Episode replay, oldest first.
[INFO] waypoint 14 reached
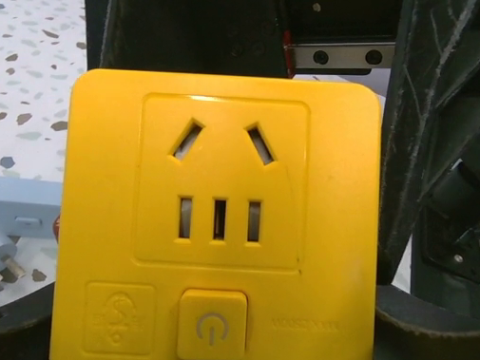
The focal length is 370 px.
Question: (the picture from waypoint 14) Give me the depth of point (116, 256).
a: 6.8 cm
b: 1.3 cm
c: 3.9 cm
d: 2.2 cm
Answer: a

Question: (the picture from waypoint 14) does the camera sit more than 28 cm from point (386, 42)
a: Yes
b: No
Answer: b

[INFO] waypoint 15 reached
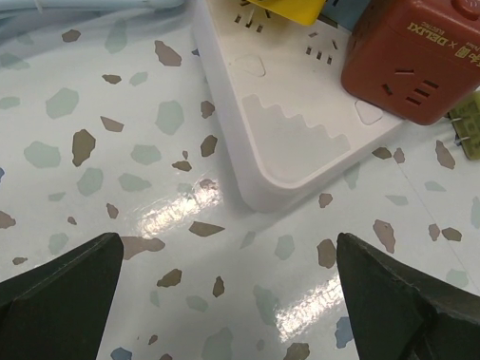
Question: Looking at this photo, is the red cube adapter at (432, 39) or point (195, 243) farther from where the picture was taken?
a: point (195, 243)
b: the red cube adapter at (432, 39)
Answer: a

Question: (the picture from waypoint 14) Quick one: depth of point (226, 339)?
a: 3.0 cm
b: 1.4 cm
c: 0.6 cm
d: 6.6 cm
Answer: d

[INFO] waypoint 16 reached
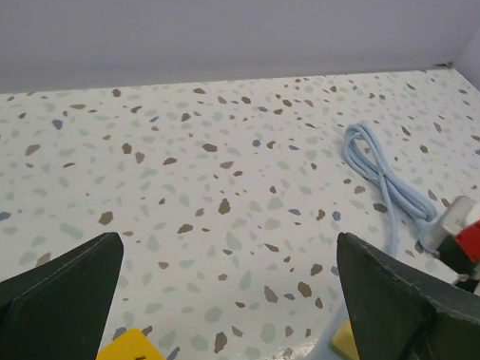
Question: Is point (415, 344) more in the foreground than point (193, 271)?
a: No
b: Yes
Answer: b

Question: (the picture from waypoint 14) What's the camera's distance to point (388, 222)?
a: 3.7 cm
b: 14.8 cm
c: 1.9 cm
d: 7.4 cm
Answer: d

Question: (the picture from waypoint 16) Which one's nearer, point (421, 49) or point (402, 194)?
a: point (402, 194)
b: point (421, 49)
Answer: a

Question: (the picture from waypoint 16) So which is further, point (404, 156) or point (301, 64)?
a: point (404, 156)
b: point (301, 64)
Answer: b

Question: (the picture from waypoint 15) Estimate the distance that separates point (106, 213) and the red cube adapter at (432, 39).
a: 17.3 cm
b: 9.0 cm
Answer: a

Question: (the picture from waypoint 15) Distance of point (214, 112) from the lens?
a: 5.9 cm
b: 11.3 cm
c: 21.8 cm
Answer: c

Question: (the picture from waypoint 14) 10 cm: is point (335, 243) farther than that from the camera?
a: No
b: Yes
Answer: a

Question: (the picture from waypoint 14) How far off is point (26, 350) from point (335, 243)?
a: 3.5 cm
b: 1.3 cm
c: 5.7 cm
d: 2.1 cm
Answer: c

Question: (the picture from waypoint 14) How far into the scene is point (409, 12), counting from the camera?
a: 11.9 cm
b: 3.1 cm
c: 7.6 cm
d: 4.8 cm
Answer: c

